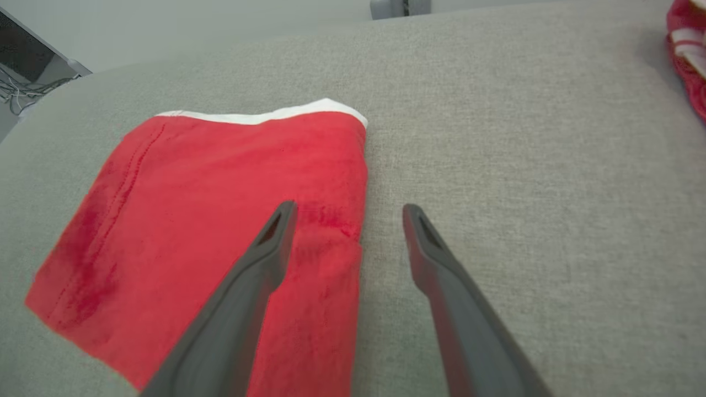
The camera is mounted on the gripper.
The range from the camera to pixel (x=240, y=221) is 14.2 cm.
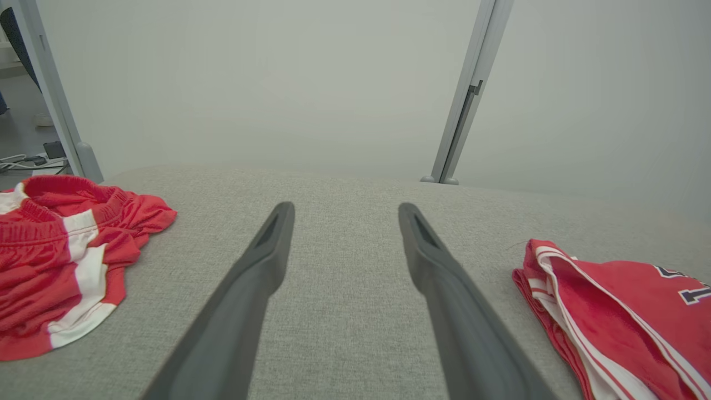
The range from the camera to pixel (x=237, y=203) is 34.6 cm.
